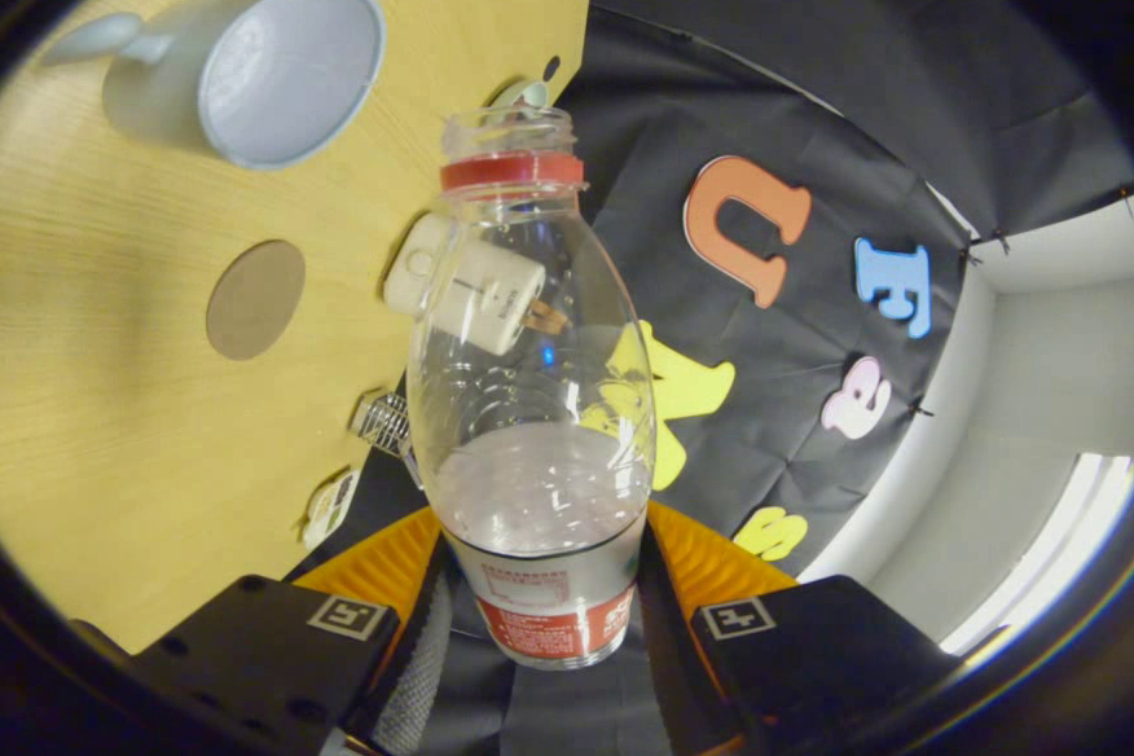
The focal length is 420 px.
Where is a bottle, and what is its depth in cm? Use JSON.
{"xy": [530, 383], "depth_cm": 8.7}
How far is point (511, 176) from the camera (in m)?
0.082
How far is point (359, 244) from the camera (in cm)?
42.2
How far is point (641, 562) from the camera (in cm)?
10.9
